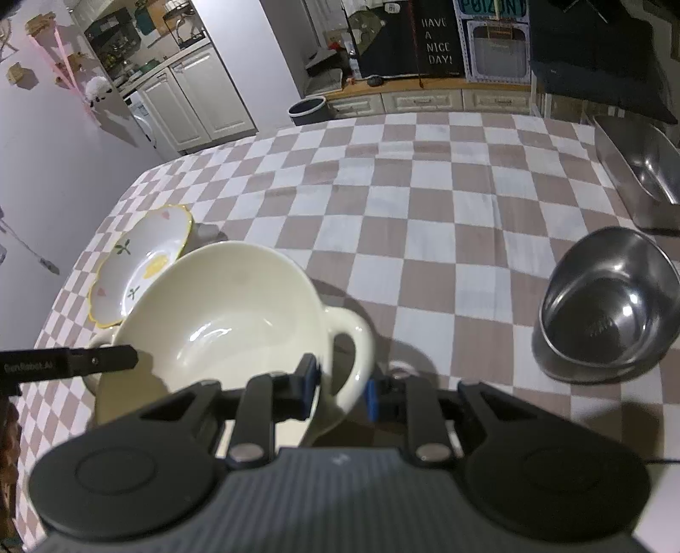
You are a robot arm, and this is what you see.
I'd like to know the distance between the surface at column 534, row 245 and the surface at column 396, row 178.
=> 14.1cm
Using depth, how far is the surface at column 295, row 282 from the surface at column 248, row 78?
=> 212.2cm
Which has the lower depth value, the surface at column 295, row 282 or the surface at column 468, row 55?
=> the surface at column 295, row 282
